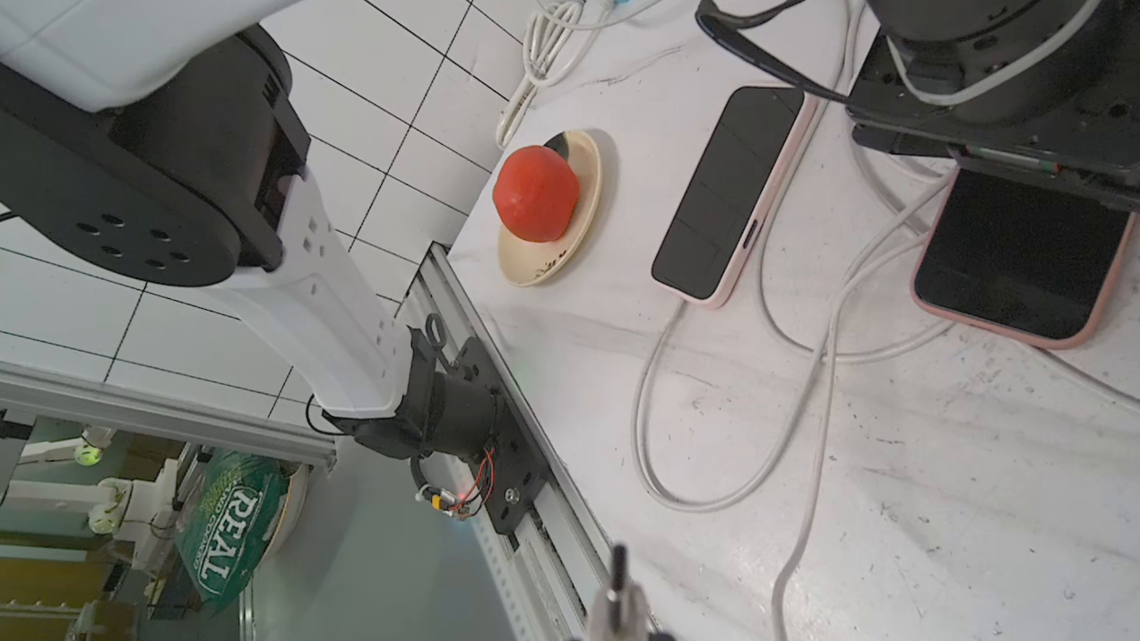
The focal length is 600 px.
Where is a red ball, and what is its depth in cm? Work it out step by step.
Pixel: (535, 192)
Endpoints: (520, 238), (550, 150)
Size in pixels = √((550 - 520)² + (238 - 150)²) = 93 px
Physical size ≈ 7.9 cm
Distance from the camera = focal length × physical size / size in pixels = 600 × 7.9 / 93 = 51.0 cm
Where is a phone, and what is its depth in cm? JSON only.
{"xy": [1025, 248], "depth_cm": 26.9}
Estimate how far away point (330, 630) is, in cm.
65.8
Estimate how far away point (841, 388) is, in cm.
32.8
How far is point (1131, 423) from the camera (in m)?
0.24
